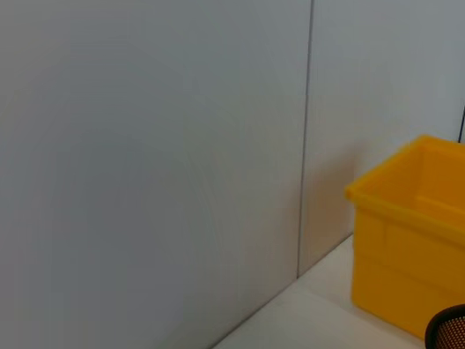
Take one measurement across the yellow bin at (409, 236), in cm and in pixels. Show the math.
Actual span ≈ 15.1 cm
Opposite edges: (405, 147), (405, 329)
Span in pixels = 329 − 147 = 182 px
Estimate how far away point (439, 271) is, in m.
0.385
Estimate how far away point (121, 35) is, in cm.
28.8
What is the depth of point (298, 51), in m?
0.410
